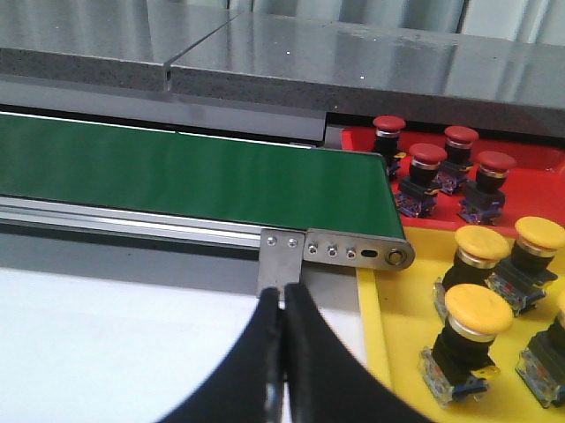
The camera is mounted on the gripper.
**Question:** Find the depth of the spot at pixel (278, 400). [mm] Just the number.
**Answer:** 69

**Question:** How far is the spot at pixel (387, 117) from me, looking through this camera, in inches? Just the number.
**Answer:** 20.5

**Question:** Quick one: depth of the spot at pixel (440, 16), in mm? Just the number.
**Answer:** 1130

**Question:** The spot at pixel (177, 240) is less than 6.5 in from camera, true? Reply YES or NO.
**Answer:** NO

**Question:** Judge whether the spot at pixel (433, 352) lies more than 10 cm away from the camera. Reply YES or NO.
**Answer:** YES

